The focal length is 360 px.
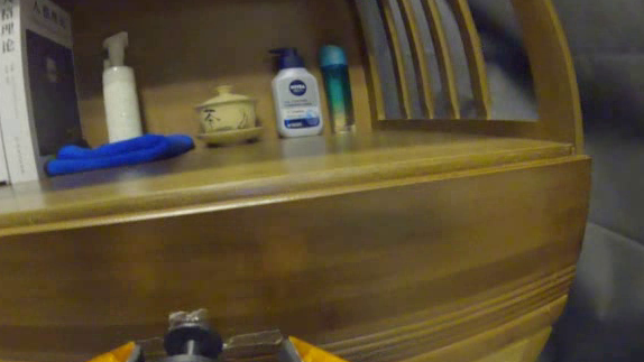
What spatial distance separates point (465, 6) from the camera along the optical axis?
0.353 m

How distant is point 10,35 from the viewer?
25.7 centimetres

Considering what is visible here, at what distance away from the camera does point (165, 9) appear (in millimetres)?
484

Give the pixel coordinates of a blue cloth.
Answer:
(118, 154)

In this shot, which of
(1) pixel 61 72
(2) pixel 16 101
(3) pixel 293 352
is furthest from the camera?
(1) pixel 61 72

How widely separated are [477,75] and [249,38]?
0.358 meters

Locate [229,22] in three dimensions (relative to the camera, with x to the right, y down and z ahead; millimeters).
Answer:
(-130, -297, 522)

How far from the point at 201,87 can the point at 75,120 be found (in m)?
0.203

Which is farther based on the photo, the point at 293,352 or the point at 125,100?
the point at 125,100

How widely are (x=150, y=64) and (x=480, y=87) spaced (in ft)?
1.535

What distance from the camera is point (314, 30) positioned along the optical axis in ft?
1.857

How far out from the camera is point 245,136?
1.565 ft

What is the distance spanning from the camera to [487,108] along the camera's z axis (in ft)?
1.211

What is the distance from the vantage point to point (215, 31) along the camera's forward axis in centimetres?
51.8

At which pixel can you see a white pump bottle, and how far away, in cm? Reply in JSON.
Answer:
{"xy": [121, 90], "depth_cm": 42.3}

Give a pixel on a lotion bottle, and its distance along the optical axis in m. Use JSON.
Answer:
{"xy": [296, 96], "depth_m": 0.518}

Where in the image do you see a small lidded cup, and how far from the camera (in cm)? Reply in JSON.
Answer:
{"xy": [226, 115], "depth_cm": 46.5}

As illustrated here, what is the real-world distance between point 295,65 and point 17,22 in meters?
0.390

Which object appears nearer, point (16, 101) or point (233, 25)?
point (16, 101)

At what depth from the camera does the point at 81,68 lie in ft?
1.459

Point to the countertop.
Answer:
(379,160)

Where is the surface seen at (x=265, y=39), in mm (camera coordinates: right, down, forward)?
(-77, -265, 545)
